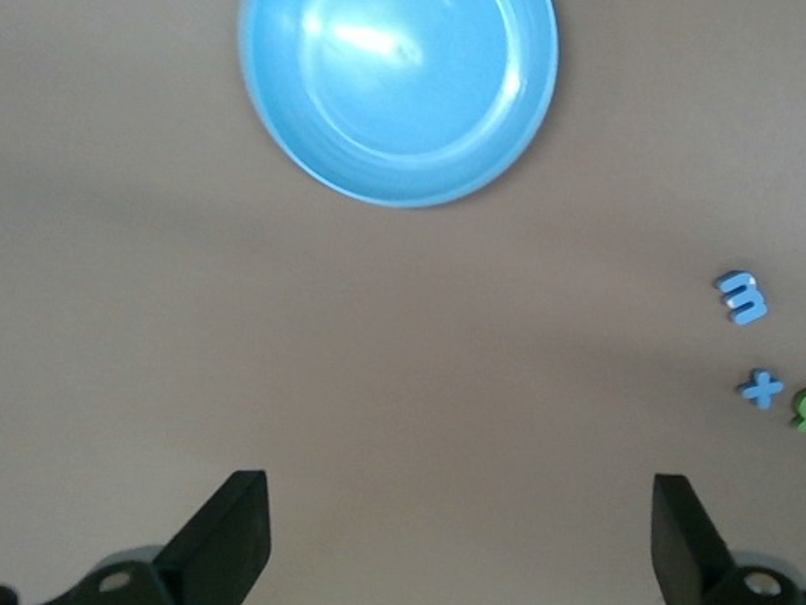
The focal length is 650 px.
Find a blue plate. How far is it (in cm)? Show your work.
Pixel: (400, 37)
Edge pixels: (240, 40), (556, 40)
Span in the image = 556 - 240 = 316 px
Physical span: about 19.8 cm
Depth = focal length * physical span / span in the image = 650 * 19.8 / 316 = 40.7 cm
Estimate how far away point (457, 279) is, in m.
0.469
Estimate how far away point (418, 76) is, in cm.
43.1
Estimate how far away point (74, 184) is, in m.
0.451
